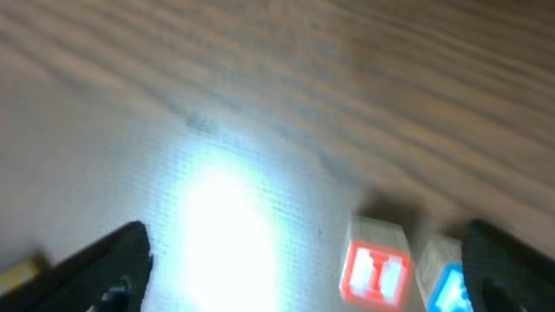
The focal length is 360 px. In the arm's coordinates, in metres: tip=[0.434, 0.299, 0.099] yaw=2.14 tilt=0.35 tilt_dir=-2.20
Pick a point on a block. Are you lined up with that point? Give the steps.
Block: pixel (377, 272)
Going straight down, the gripper lands at: (327, 158)
Gap right in the picture ~ 0.027 m
Gap up in the picture ~ -0.049 m
Picture right, in the arm's axes = (cos(yaw), sin(yaw)) = (cos(2.14), sin(2.14)) = (-0.539, 0.842)
Picture up, in the arm's axes = (-sin(yaw), cos(yaw)) = (-0.842, -0.539)
Move = gap right * picture right + gap up * picture up = 0.027 * (-0.539, 0.842) + (-0.049) * (-0.842, -0.539) = (0.027, 0.049) m
New position = tip + move = (0.434, 0.299) + (0.027, 0.049) = (0.461, 0.348) m
Distance to move = sqrt(0.027**2 + 0.049**2) = 0.056 m
Lined up (within 0.02 m)? 0.056 >= 0.02, so no
